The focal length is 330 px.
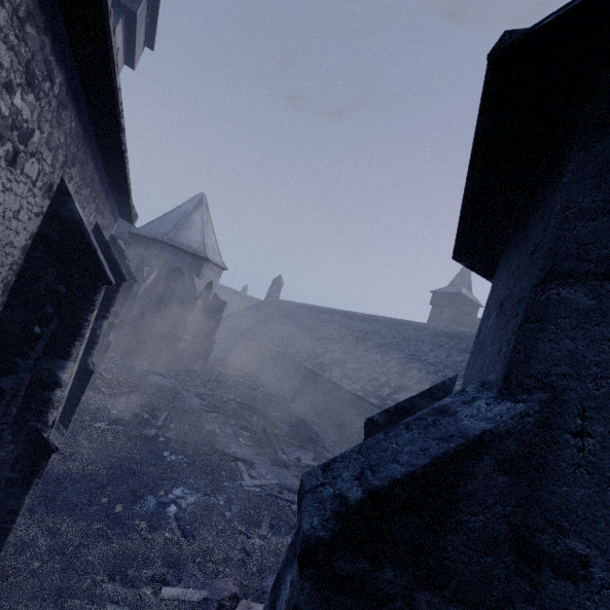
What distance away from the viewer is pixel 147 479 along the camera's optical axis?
8167 millimetres

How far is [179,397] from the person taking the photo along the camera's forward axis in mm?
15458

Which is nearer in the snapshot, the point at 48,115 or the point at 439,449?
the point at 439,449

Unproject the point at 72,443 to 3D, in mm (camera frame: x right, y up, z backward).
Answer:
(-6134, -3671, -8665)

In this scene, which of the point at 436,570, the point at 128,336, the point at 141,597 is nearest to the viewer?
the point at 436,570

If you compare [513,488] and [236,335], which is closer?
[513,488]

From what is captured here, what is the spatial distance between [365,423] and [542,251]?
4.01 metres

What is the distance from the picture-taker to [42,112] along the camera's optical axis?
10.7 feet

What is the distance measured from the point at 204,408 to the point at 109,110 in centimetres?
1365

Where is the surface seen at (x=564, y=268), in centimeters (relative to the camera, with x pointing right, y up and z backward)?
(158, 22, -201)

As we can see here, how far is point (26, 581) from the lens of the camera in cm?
467

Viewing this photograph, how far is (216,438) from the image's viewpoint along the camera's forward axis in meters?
13.0

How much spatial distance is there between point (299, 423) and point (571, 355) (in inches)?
650

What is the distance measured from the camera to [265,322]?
4084cm

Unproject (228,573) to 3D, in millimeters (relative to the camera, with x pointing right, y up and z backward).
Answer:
(-1398, -4929, -6008)

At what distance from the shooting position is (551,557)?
1.60 m

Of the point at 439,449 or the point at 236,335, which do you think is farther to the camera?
the point at 236,335

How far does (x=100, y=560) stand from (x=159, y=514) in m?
1.57

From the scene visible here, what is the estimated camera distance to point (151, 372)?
18.5m

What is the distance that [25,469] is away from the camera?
4577 mm

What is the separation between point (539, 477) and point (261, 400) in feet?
60.3

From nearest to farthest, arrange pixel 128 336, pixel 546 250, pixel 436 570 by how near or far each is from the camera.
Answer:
pixel 436 570
pixel 546 250
pixel 128 336

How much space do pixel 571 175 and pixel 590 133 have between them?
30cm
